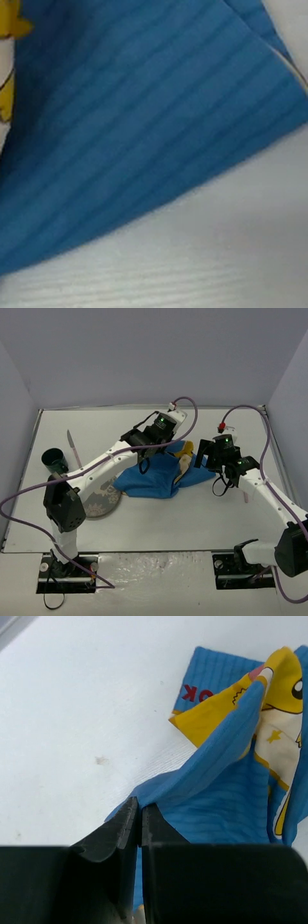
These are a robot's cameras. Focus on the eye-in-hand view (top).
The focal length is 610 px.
(1) Say whether point (298, 147) is located less than 0.2 m from the camera that shot this. (Y/N)
Solution: N.
(2) Guess how far point (2, 206) is from the lens. Use m. Number only.
Solution: 0.253
(3) What's the spatial distance between point (290, 279) and point (2, 206), in m? Number only.
Solution: 0.133
(4) How far away does point (178, 256) sit from the point where this was shot, in m? Number only.
Solution: 0.284
(5) Point (287, 35) is less than 0.5 m from camera, true? (Y/N)
Solution: Y.
(6) Please compute the straight-line distance between point (178, 256) and point (279, 22). Use m. Number only.
Solution: 0.116
